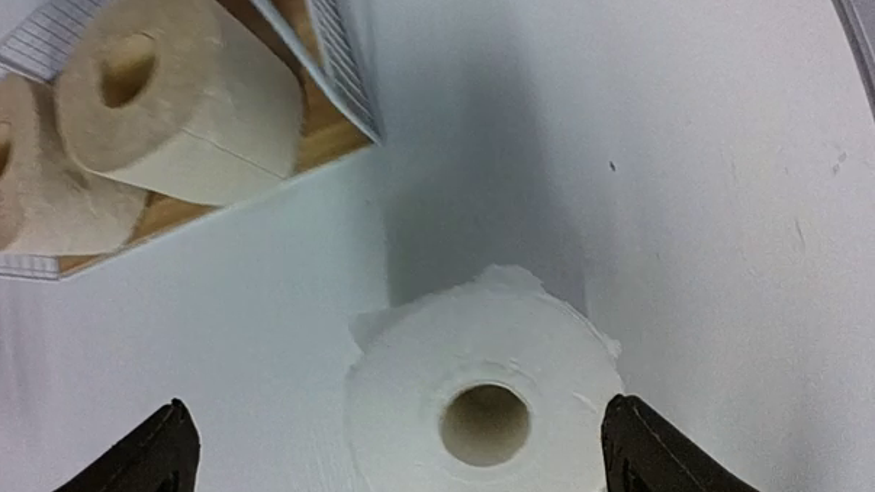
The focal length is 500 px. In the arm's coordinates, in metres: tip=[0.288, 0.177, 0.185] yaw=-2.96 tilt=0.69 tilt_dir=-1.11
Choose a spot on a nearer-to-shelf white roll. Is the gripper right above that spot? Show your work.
Nearer-to-shelf white roll: pixel (483, 408)
Going straight down, the gripper lands at: (451, 366)
Offset right in the image ≈ 0.012 m
Offset up in the image ≈ -0.019 m
Image right, in the arm's axes = (cos(yaw), sin(yaw)) = (cos(-2.96), sin(-2.96)) = (-0.984, -0.181)
Image up, in the arm's axes = (-sin(yaw), cos(yaw)) = (0.181, -0.984)
Move = offset right · image right + offset up · image up = 0.012 · (-0.984, -0.181) + (-0.019) · (0.181, -0.984) = (-0.015, 0.017) m
New position = tip + move = (0.288, 0.177) + (-0.015, 0.017) = (0.273, 0.194) m
Distance to move = √((-0.015)² + 0.017²) = 0.023 m
Lined up (within 0.02 m)? 0.023 ≥ 0.02, so no
